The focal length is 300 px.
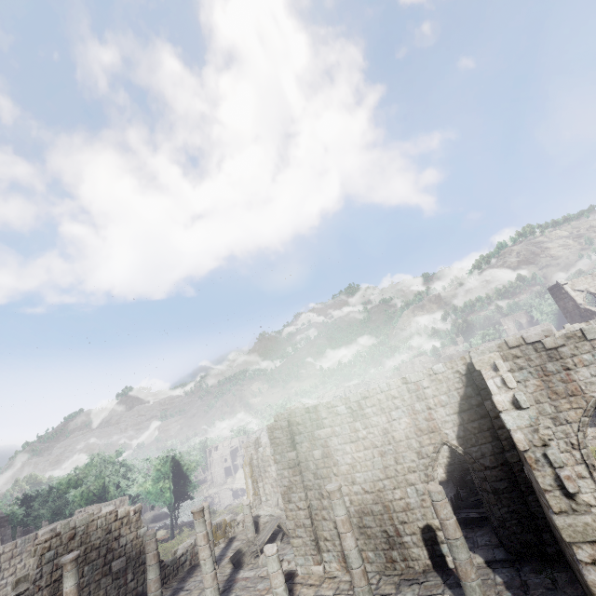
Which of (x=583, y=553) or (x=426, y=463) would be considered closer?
(x=583, y=553)

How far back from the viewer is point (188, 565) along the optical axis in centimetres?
1817

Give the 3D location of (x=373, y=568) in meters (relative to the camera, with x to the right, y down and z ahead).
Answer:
(3.16, 11.28, 12.42)

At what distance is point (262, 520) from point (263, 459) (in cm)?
499

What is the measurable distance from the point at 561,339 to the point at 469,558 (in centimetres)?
802

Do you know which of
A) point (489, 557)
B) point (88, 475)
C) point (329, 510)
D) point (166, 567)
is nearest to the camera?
point (489, 557)

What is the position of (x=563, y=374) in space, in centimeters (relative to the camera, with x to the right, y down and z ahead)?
(961, 278, 1077)

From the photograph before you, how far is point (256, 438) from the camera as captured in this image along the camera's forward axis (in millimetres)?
27391

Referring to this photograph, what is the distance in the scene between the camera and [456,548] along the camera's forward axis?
8.86 meters

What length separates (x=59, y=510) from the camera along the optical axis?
124 feet

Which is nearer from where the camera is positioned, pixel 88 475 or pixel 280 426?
pixel 280 426

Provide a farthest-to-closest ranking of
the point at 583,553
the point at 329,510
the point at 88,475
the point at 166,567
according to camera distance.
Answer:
the point at 88,475
the point at 166,567
the point at 329,510
the point at 583,553

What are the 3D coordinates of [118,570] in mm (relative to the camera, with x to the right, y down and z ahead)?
(-9085, 13804, 15102)

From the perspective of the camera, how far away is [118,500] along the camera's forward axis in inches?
1051

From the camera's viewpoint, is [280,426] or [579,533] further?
[280,426]

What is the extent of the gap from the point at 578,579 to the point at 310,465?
9.45 m

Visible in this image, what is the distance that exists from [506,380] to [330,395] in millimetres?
72431

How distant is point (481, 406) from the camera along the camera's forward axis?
38.5 ft

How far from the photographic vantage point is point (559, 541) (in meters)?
8.66

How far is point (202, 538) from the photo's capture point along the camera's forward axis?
13086mm

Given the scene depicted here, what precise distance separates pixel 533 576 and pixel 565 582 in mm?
899

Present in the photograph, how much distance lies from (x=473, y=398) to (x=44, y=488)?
253ft

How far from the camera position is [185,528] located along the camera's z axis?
33562 mm
